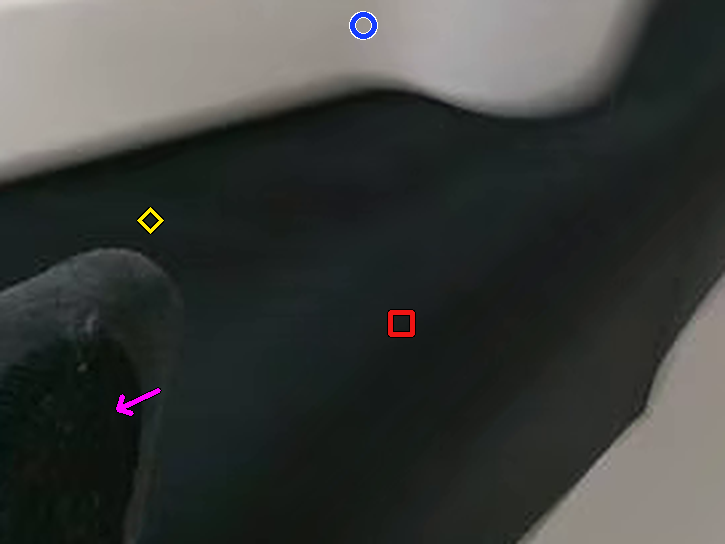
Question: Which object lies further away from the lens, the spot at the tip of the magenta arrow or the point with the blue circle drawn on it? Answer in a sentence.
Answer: Between the spot at the tip of the magenta arrow and the point with the blue circle drawn on it, the greater distance from the camera belongs to the point with the blue circle drawn on it.

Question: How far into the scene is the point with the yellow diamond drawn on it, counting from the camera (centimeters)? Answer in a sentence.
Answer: The camera is separated from the point with the yellow diamond drawn on it by 19.0 cm.

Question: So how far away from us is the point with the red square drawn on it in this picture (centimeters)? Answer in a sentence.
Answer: Measured from the camera, the point with the red square drawn on it is 18.8 cm away.

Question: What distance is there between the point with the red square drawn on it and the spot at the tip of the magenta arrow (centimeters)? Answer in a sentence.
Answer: The distance from the point with the red square drawn on it to the spot at the tip of the magenta arrow is 10.4 cm.

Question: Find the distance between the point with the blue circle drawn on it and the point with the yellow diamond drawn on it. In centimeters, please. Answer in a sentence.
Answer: Measured point to point, the point with the blue circle drawn on it and the point with the yellow diamond drawn on it are 5.2 cm apart.

